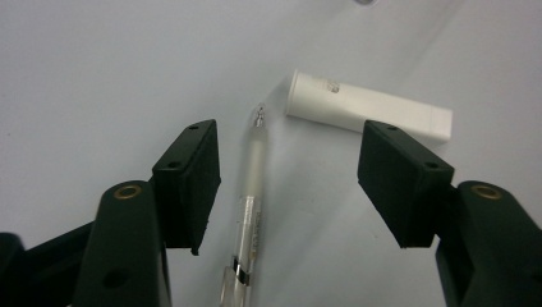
please estimate depth for the spot at (72, 54)
[mm] Roughly is fine.
Answer: 179 mm.
How far off is the spot at (468, 39) from the spot at (30, 228) in mm? Roughly is fine.
Answer: 292 mm.
Could you estimate how far the spot at (232, 230) is from the camera in mm? Roughly is fine.
Answer: 151 mm.
Is the spot at (297, 201) located more distant from the camera compared to the spot at (468, 39)?
Answer: No.
What's the depth to the spot at (17, 173) in mm? Roughly is fine.
Answer: 157 mm.
which one is more distant the spot at (391, 50) or the spot at (30, 228)
Answer: The spot at (391, 50).
